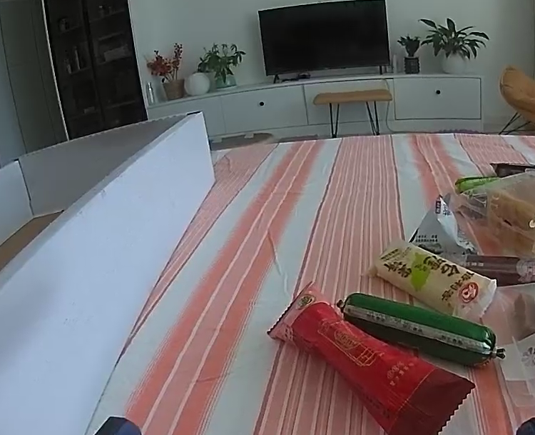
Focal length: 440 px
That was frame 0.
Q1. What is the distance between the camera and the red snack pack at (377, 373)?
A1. Somewhere near 0.19m.

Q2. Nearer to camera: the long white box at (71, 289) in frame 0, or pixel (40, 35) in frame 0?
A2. The long white box at (71, 289) in frame 0 is closer.

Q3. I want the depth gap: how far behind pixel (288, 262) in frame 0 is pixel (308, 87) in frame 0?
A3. Pixel (308, 87) in frame 0 is 2.62m farther back.

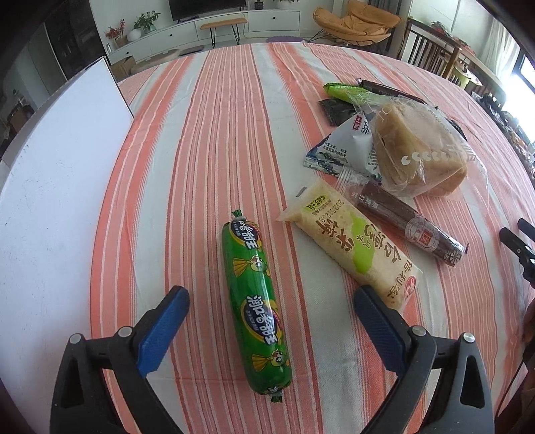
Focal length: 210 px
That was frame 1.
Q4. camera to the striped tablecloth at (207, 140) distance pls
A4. The depth is 0.16m.

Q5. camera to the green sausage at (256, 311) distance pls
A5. About 0.09m from the camera.

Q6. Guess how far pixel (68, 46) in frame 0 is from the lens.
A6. About 3.31m from the camera.

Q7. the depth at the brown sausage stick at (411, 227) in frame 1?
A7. It's about 0.12m away.

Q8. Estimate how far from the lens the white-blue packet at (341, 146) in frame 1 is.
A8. That's 0.13m.

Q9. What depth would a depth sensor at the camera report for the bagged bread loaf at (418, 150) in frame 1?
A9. I'd say 0.11m.

